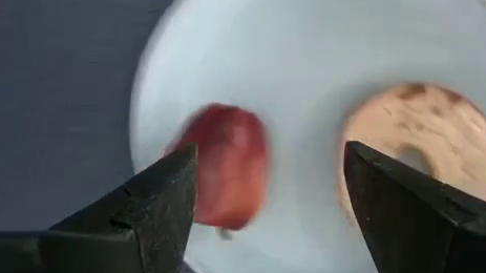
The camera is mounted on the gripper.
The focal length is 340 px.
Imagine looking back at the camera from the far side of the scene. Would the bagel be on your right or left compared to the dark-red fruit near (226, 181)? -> left
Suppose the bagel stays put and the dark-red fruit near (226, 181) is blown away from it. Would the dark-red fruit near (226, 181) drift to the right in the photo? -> no
